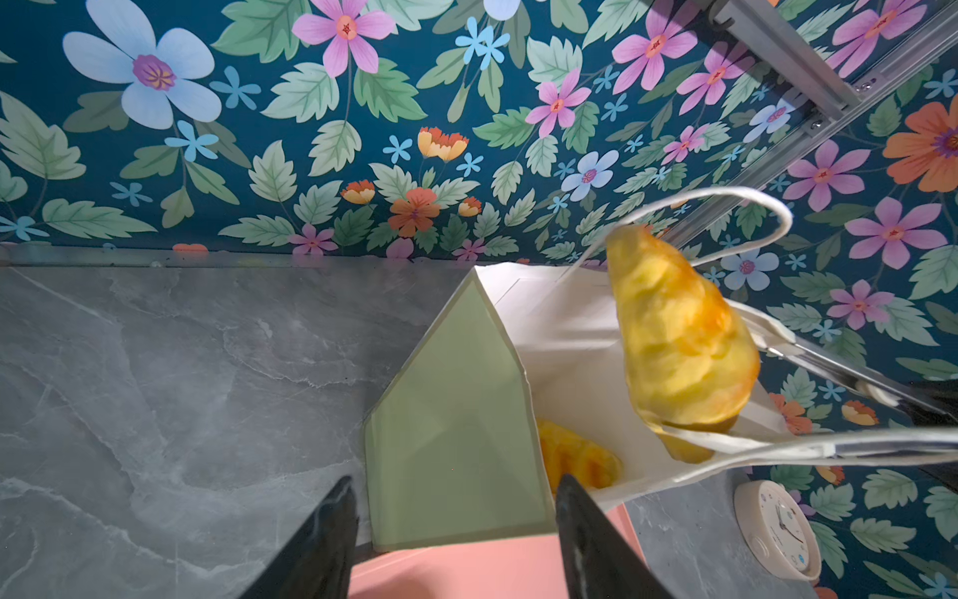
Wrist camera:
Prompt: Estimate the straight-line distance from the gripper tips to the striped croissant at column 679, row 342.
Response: Measured from the fingertips, the striped croissant at column 679, row 342 is 12.1 centimeters away.

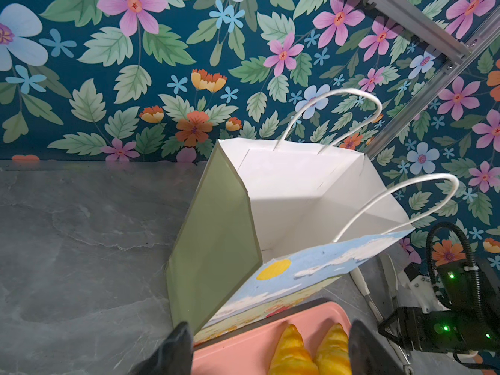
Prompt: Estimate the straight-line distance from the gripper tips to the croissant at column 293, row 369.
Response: Measured from the fingertips, the croissant at column 293, row 369 is 32.0 centimeters away.

